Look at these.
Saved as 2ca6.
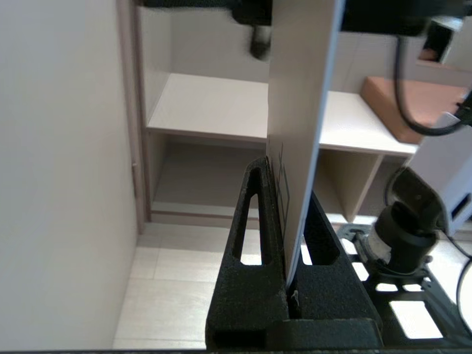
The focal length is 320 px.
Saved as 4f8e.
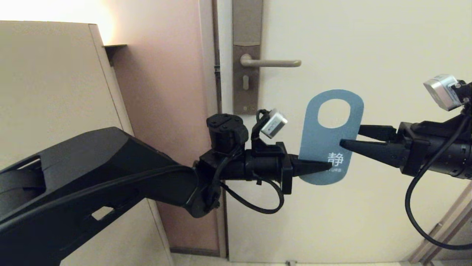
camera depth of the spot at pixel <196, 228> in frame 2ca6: 45.5 in
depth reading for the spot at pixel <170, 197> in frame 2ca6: 47.0 in
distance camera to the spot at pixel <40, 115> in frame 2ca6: 16.8 in
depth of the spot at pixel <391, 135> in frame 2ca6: 44.8 in
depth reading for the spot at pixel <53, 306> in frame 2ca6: 18.8 in
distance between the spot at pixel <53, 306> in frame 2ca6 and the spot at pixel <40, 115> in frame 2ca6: 11.0 in
